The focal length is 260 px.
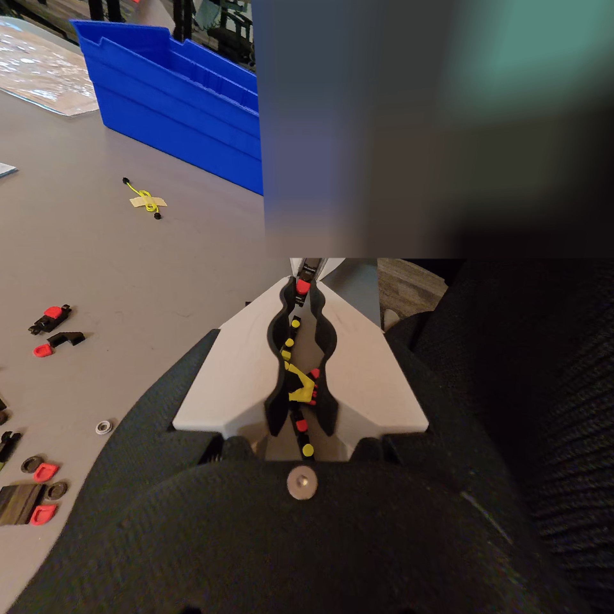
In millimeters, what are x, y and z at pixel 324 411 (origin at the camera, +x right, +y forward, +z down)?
(5, 79, 32)

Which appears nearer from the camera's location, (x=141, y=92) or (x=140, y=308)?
(x=140, y=308)

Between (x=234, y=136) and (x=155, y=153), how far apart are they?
0.123 meters

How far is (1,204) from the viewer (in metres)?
0.228

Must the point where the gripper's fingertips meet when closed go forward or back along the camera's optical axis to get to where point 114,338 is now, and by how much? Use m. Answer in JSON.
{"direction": "forward", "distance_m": 0.041}

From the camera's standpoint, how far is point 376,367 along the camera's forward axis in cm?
8.0

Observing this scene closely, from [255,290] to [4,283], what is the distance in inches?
7.38

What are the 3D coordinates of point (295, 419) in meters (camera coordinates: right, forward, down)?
(-0.009, 0.199, 0.087)

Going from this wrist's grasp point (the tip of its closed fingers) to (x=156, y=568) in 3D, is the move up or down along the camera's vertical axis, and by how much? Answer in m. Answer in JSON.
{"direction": "down", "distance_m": 0.055}

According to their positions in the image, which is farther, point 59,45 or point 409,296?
point 409,296

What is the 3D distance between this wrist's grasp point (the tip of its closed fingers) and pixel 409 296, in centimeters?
170.9

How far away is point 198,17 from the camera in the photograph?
3469 millimetres

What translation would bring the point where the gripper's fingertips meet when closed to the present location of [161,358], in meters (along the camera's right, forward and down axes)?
(-0.111, 0.045, 0.054)

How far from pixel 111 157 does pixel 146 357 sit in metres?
0.292

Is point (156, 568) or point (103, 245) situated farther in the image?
point (103, 245)

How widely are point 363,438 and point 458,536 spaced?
0.084 ft

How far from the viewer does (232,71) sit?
45.3 centimetres

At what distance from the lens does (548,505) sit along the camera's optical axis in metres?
0.125

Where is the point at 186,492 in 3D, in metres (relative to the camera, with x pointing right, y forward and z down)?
(-0.023, 0.049, 0.035)

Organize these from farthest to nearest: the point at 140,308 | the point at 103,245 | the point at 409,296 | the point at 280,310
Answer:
the point at 409,296 > the point at 103,245 > the point at 140,308 > the point at 280,310

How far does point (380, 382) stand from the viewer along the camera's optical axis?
7.6cm

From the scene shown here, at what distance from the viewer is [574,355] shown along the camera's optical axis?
14.0cm

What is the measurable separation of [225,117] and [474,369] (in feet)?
1.289

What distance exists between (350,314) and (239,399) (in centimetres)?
5.5

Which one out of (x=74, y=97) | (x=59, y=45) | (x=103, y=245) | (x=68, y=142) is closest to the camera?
(x=103, y=245)

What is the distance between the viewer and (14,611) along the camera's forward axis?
1.52 inches

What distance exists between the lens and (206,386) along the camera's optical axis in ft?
0.243
